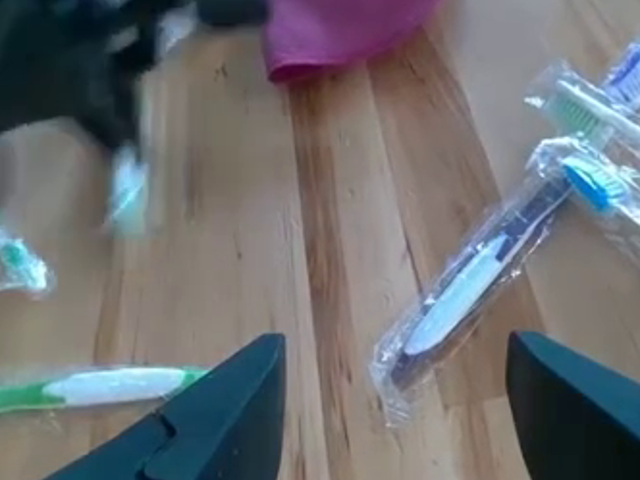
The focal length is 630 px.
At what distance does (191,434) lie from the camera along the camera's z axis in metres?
0.068

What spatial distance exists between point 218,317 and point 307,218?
59 millimetres

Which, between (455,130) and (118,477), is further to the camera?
(455,130)

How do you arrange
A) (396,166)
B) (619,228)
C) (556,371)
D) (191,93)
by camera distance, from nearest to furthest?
(556,371) < (619,228) < (396,166) < (191,93)

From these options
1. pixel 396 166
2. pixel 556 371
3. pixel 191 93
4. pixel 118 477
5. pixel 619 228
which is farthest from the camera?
pixel 191 93

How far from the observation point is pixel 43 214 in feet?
1.079

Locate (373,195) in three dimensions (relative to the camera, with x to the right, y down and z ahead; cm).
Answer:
(2.4, -2.0, 28.2)

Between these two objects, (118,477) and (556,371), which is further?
(556,371)

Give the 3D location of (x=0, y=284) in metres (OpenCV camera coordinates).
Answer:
(-0.146, 0.020, 0.291)

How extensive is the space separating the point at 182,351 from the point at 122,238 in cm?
7.6

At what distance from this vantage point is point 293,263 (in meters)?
0.272

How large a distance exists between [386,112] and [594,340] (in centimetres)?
14.9

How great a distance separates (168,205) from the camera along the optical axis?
310 millimetres

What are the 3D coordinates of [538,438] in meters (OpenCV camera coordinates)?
(0.032, 0.029, 0.090)

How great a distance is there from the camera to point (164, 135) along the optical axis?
1.119 ft

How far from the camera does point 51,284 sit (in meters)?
0.301

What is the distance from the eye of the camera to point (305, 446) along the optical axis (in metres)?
0.225

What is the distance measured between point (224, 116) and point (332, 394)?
6.72 inches

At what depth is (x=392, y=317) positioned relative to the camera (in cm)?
24.5

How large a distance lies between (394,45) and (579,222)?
14.6 cm

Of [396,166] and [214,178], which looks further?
[214,178]

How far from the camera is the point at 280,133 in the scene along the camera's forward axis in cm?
31.9

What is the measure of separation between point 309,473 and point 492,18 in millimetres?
248
